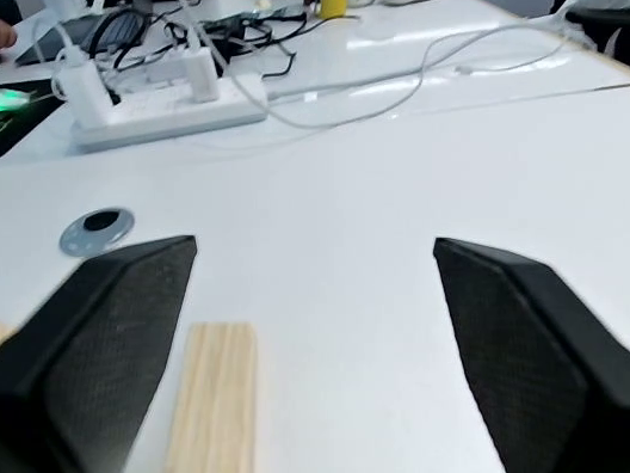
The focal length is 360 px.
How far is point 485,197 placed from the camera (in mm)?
289

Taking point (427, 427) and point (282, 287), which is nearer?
point (427, 427)

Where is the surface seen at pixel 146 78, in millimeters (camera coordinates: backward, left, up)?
(-575, 271, 254)

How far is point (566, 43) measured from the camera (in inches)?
20.38

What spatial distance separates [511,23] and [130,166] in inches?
24.75

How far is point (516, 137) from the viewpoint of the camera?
0.349 metres

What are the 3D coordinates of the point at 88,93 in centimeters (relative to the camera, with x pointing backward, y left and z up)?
(-37.8, 24.0, 15.1)

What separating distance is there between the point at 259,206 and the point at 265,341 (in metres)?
0.130

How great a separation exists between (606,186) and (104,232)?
399mm

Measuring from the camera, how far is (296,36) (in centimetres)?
67.4

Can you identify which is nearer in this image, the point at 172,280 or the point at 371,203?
the point at 172,280

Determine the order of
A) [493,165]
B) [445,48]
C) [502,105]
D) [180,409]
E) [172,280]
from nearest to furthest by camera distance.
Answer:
[172,280] < [180,409] < [493,165] < [502,105] < [445,48]

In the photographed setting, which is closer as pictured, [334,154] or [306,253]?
[306,253]

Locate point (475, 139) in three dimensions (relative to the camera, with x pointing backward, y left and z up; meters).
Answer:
(-0.353, -0.154, 0.094)

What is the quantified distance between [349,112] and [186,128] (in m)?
0.190

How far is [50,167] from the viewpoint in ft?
1.262

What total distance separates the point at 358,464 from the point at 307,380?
4.6 cm

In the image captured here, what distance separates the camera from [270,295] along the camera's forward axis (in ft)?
0.775

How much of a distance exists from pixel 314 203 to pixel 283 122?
6.40 inches

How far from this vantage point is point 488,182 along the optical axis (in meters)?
0.304

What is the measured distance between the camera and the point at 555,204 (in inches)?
10.86

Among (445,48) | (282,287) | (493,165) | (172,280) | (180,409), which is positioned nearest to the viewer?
(172,280)

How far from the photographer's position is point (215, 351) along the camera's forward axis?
0.189 m
